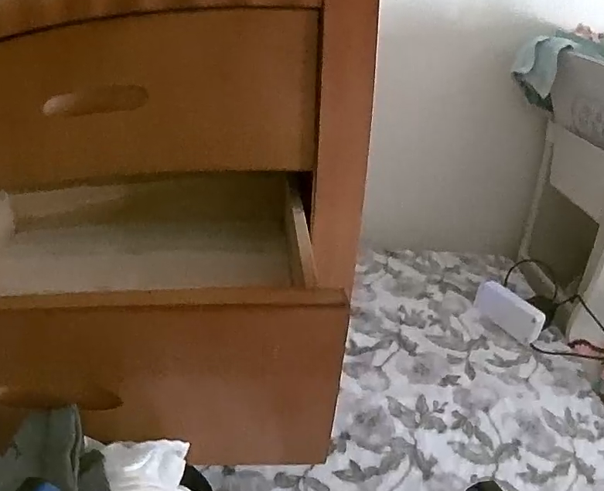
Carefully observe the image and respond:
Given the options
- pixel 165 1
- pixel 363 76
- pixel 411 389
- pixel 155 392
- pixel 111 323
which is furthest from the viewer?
pixel 411 389

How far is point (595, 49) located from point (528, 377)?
0.51m

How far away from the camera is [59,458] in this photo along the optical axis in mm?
243

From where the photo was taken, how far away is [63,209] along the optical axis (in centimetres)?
53.0

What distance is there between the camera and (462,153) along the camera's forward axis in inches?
32.15

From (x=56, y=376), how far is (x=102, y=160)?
0.702ft

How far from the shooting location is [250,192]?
55.0cm

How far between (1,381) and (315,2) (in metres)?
0.37

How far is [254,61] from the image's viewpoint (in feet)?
1.24

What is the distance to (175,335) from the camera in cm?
25.9

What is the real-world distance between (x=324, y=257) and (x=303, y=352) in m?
0.20

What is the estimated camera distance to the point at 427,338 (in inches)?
25.61

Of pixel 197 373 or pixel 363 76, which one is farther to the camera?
pixel 363 76

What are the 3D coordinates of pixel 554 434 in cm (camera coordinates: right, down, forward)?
(32.3, 21.8, 50.1)

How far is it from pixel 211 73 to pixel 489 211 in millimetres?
660

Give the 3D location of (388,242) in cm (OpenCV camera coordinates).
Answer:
(16.3, -0.9, 88.9)

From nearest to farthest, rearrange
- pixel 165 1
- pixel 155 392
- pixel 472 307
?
pixel 155 392 < pixel 165 1 < pixel 472 307

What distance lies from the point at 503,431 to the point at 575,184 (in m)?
0.47

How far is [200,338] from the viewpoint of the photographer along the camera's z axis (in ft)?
0.86

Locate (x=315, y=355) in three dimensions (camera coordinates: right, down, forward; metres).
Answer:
(0.008, 0.064, 0.273)

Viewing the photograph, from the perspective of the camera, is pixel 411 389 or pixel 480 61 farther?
pixel 480 61

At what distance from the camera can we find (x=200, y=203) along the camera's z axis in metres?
0.55

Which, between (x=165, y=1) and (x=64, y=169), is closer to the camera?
(x=165, y=1)
